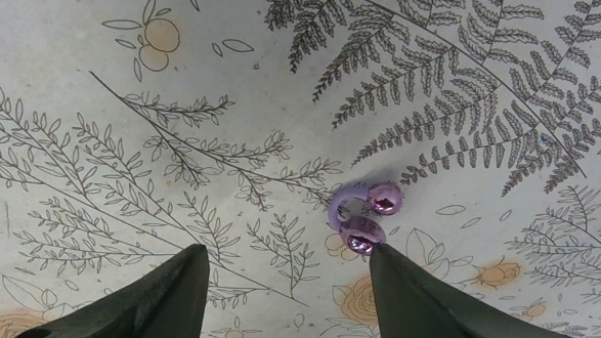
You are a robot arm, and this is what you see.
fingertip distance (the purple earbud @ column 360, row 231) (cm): 3.7
